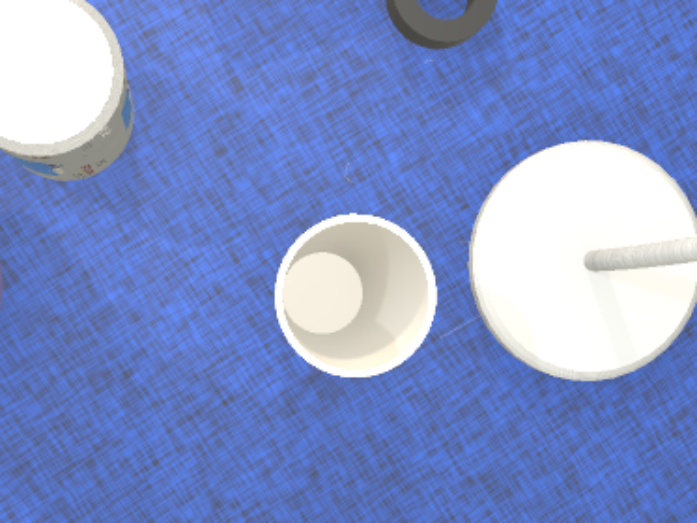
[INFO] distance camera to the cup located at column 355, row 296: 58 cm
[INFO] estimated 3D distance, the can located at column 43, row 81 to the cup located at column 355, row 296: 20 cm
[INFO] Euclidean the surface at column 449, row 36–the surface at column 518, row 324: 15 cm
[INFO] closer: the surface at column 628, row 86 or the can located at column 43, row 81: The can located at column 43, row 81
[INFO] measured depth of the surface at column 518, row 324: 58 cm
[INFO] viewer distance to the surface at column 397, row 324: 51 cm
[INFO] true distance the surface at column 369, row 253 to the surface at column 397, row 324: 4 cm
